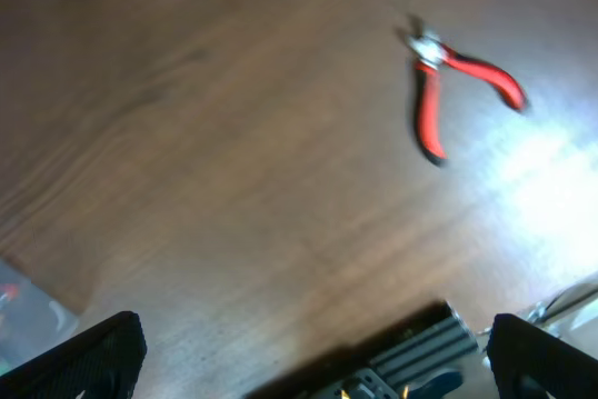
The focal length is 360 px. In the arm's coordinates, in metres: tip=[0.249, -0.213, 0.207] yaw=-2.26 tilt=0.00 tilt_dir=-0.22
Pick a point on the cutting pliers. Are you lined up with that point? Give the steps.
Cutting pliers: pixel (435, 53)
Where the gripper would land: (314, 130)
Offset right in the picture ≈ 0.087 m
Offset up in the picture ≈ 0.059 m
Picture right, in the arm's axes = (cos(yaw), sin(yaw)) = (cos(-2.26), sin(-2.26)) = (-0.636, -0.772)
Picture up, in the arm's axes = (-sin(yaw), cos(yaw)) = (0.772, -0.636)
Move = offset right · picture right + offset up · picture up = 0.087 · (-0.636, -0.772) + 0.059 · (0.772, -0.636) = (-0.010, -0.105) m
Goal = tip + move = (0.249, -0.213) + (-0.010, -0.105) = (0.239, -0.318) m
Length of the move = √((-0.010)² + (-0.105)²) = 0.105 m
Lined up (within 0.02 m)? 0.105 ≥ 0.02, so no
